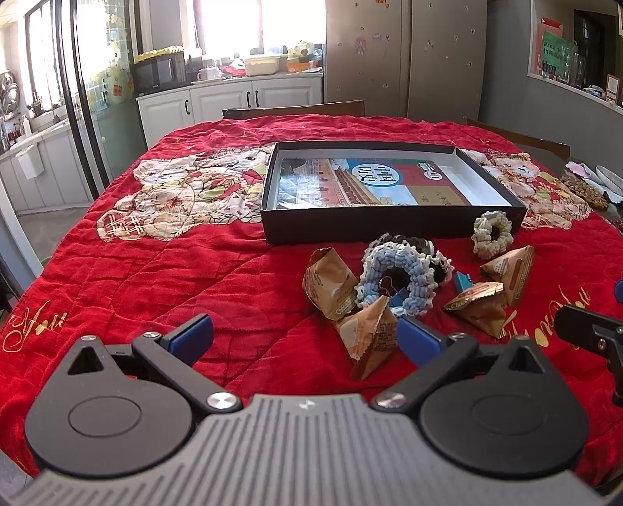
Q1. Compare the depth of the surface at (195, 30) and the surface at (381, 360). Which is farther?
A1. the surface at (195, 30)

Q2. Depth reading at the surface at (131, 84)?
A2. 66.4 inches

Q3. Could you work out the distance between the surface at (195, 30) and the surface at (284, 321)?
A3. 99.4 inches

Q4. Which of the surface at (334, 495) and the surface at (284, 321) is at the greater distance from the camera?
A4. the surface at (284, 321)

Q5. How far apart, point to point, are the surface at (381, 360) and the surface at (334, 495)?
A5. 6.4 inches

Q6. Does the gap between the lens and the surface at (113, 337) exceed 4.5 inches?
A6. yes

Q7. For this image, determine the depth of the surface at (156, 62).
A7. 60.2 inches

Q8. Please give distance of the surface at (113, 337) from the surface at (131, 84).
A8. 92.3 inches

